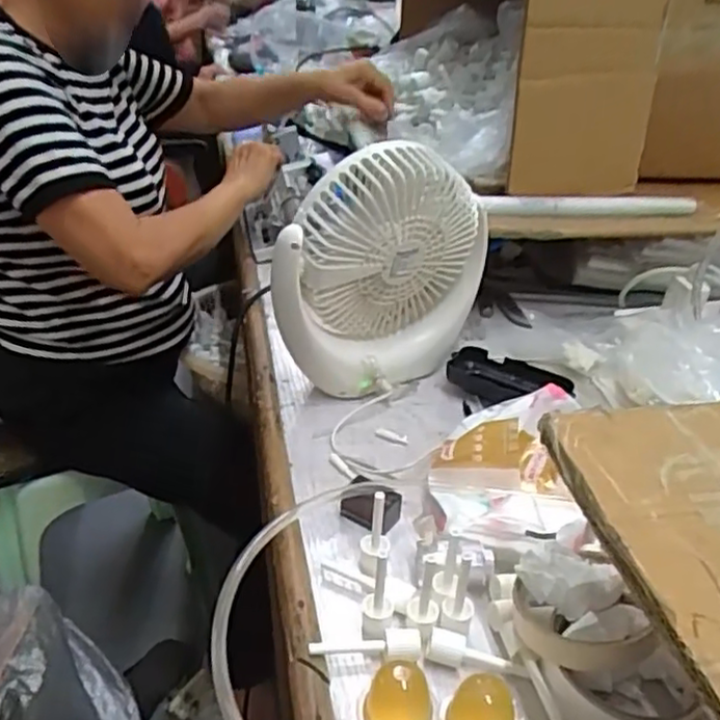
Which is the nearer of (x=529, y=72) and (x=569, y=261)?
(x=529, y=72)

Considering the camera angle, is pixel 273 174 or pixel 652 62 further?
pixel 273 174

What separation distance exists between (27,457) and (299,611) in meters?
0.65

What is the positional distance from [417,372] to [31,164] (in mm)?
440

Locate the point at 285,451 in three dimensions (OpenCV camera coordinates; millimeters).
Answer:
(-60, 73, 568)

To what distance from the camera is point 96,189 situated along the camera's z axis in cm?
72.6

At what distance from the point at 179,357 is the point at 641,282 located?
0.62 metres

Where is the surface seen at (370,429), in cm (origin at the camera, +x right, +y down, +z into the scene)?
(0.9, 6.0, 61.0)

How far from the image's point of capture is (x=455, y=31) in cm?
108.4

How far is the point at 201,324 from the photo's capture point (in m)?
1.06

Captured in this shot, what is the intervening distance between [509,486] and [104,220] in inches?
19.07

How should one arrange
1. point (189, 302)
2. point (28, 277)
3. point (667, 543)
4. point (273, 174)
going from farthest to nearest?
point (189, 302), point (273, 174), point (28, 277), point (667, 543)

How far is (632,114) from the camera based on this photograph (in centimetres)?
76.8

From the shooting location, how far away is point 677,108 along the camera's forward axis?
0.78 metres

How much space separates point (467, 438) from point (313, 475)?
12.4 cm

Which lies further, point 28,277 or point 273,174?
point 273,174

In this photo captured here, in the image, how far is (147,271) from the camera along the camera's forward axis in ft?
2.45

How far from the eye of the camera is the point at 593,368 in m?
0.67

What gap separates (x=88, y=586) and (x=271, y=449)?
41.13 inches

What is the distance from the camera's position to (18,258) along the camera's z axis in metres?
0.81

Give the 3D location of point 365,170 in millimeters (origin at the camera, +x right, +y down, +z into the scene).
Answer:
(4, -147, 554)

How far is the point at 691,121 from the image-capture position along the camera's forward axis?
31.02 inches

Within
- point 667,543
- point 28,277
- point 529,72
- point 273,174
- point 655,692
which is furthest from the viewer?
point 273,174
